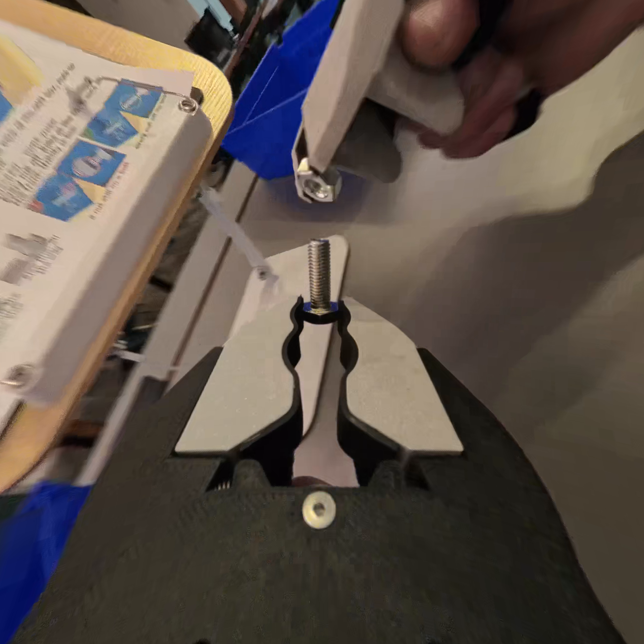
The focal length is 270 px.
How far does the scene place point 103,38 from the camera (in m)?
0.215

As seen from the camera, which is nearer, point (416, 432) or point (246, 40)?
point (416, 432)

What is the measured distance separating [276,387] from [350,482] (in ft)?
0.508

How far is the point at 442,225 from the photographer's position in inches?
9.21

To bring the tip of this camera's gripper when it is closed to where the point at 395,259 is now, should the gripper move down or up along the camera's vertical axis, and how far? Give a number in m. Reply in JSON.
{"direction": "up", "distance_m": 0.048}

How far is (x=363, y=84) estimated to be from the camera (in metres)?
0.089

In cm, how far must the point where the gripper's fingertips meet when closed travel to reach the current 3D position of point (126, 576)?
11.6

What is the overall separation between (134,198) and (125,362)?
10.377 feet

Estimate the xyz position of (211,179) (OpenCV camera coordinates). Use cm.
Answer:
(-163.2, -210.7, 398.9)

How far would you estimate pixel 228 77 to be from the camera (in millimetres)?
1843

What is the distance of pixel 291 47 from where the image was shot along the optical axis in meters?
0.459

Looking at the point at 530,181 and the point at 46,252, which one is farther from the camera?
the point at 530,181

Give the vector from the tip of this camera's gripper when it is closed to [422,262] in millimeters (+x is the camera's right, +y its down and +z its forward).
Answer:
(86, -41, 89)

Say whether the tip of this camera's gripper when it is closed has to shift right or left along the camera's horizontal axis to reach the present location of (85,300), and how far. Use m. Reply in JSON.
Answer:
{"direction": "left", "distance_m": 0.127}

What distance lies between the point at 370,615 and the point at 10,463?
0.639 ft

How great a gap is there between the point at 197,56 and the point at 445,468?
1.076 ft

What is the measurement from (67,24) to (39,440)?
311mm

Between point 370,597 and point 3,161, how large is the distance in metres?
0.294

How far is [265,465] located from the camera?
2.80 inches

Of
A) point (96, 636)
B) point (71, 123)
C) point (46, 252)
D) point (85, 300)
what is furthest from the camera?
point (71, 123)

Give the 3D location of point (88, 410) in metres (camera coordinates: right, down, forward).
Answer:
(-2.522, 0.959, 2.921)

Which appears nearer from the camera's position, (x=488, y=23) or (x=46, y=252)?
(x=488, y=23)

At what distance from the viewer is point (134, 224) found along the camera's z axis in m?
0.162

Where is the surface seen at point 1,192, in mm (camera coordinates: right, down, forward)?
(-204, -83, 172)

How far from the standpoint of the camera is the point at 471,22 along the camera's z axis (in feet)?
0.302

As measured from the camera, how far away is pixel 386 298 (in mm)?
240

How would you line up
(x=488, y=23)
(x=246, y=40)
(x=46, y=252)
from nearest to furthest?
(x=488, y=23) < (x=46, y=252) < (x=246, y=40)
